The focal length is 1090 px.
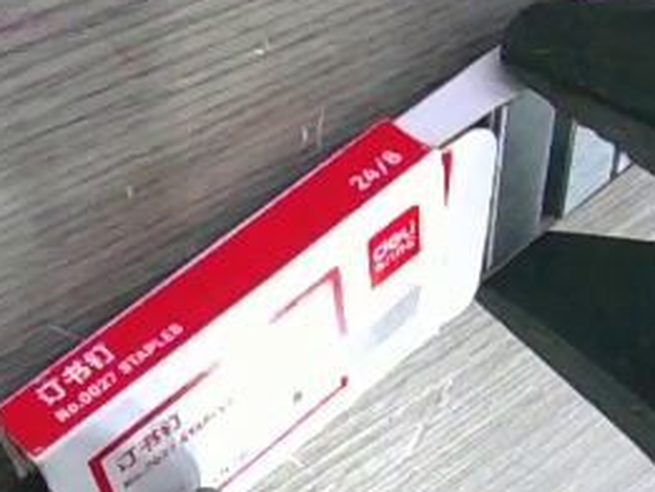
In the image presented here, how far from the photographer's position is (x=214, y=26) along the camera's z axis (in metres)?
0.13

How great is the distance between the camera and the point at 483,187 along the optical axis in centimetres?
16.8

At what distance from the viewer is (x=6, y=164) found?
115 millimetres

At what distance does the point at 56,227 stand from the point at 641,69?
0.08 meters

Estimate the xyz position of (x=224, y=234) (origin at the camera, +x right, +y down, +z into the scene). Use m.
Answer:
(-0.014, -0.001, 0.147)

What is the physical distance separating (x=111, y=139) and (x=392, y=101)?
50 mm

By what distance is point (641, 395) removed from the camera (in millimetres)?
168

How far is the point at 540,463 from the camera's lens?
0.880 ft

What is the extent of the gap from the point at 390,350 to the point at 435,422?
54 millimetres

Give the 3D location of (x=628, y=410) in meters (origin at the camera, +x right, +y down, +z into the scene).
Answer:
(0.044, 0.025, 0.170)

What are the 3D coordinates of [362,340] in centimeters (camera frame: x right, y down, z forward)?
(0.5, 1.4, 16.2)

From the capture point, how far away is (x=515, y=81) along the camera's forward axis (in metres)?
0.17

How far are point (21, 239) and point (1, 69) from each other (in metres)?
0.02

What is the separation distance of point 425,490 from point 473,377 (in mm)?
27

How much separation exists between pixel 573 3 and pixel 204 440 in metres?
0.08

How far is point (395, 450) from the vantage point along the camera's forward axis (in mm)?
211

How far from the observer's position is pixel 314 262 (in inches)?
5.71

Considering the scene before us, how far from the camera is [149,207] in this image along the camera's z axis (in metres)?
0.13
